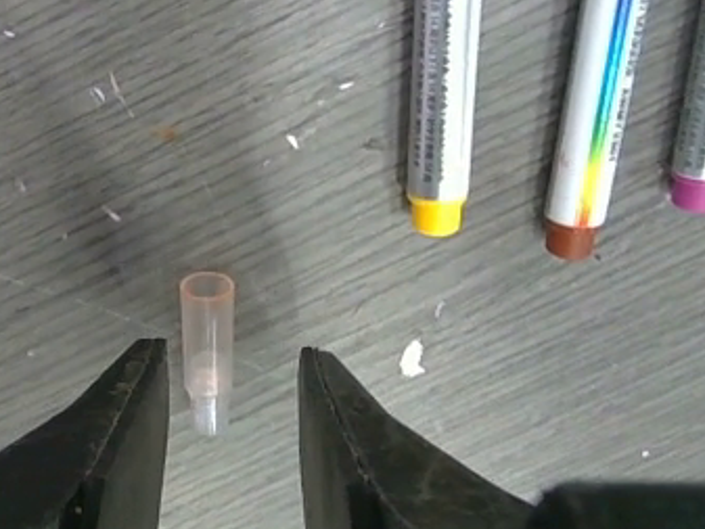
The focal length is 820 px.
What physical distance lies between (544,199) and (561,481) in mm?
79

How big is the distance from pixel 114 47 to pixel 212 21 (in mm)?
16

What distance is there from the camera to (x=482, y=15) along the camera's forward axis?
144mm

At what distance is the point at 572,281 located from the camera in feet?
0.584

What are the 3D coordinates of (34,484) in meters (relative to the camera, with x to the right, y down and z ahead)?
(-0.032, 0.023, 0.080)

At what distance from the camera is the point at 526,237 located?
169mm

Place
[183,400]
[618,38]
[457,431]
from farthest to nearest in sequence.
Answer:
[457,431] → [183,400] → [618,38]

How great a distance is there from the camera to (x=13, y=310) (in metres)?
0.145

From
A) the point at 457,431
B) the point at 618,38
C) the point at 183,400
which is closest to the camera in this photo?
the point at 618,38

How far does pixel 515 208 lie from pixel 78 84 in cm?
8.6

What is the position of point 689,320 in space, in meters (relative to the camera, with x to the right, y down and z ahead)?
(0.074, 0.013, 0.193)

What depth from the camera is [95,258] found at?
5.71 inches

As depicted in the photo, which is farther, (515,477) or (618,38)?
(515,477)

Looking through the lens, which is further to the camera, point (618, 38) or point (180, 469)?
point (180, 469)

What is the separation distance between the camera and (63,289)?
146 mm

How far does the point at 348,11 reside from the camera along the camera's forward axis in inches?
5.40

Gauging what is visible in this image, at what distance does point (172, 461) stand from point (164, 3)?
0.095 m

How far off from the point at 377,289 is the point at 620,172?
52mm

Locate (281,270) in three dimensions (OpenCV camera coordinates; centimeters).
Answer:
(-1.4, 0.1, 15.7)

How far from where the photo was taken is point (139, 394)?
0.370ft

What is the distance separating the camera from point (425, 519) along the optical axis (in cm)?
7.4

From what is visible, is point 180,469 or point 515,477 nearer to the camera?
point 180,469

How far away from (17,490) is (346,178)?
0.089m
